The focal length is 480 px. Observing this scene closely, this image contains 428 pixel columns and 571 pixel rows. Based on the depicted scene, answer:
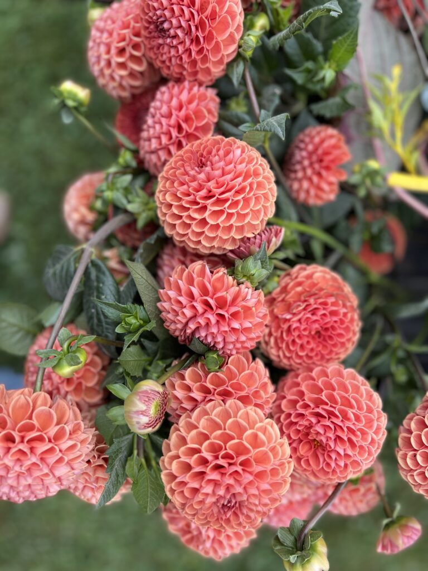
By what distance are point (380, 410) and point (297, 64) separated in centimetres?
31

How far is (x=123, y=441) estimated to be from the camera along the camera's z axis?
0.33 m

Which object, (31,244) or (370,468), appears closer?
(370,468)

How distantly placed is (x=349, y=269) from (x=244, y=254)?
8.9 inches

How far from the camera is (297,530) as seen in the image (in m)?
0.34

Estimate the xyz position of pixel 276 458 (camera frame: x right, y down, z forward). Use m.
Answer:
(0.04, 0.11, 0.30)

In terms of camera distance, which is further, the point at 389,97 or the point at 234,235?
the point at 389,97

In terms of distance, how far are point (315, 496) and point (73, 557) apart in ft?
2.38

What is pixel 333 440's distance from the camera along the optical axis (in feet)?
1.07

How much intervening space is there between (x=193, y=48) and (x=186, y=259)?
0.15 m

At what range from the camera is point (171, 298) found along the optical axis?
32cm

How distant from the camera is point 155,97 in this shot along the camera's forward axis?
40 centimetres

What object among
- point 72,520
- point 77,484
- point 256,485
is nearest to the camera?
point 256,485

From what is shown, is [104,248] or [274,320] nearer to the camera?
[274,320]

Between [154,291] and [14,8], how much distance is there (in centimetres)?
79

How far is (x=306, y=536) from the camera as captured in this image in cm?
33

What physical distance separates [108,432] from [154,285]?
110mm

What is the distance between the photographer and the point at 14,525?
37.3 inches

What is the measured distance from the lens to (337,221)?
54cm

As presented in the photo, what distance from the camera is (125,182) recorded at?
41 cm

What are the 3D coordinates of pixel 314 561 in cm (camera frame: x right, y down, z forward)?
(7, 19, 32)

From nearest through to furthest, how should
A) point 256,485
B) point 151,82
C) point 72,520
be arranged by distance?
1. point 256,485
2. point 151,82
3. point 72,520

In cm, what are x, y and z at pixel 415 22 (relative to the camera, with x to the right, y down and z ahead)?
(21, -28, 51)
